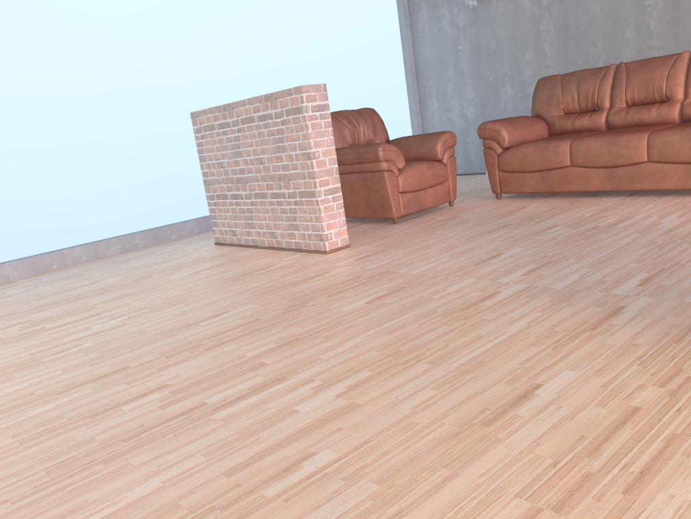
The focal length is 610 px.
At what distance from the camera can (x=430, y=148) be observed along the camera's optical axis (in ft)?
16.4

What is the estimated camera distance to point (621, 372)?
170cm

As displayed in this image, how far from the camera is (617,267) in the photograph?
2.71 m

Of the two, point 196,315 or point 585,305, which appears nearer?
point 585,305

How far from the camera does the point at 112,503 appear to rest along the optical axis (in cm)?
143

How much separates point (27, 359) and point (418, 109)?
6.05m

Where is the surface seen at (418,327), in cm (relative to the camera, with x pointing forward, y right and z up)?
(231, 28, -26)

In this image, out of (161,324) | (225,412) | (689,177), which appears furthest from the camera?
(689,177)

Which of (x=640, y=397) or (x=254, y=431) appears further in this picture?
(x=254, y=431)

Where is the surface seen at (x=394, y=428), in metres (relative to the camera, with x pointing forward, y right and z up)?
(1.58, 0.13, -0.44)

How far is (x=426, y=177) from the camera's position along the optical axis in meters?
4.83

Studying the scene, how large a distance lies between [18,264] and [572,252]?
4051mm

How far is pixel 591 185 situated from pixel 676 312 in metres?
2.63

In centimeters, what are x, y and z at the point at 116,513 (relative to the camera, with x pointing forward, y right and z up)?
(138, -52, -57)

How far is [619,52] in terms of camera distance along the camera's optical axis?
581 centimetres

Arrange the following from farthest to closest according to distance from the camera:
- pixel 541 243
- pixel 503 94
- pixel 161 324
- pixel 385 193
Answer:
pixel 503 94, pixel 385 193, pixel 541 243, pixel 161 324

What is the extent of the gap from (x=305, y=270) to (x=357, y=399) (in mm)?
1844

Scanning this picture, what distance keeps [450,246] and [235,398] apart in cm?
203

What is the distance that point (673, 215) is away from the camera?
357 cm

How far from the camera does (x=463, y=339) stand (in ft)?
6.96

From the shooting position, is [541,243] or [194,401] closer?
[194,401]

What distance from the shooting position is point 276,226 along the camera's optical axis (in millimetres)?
4282

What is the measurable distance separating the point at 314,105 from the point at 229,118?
86 cm
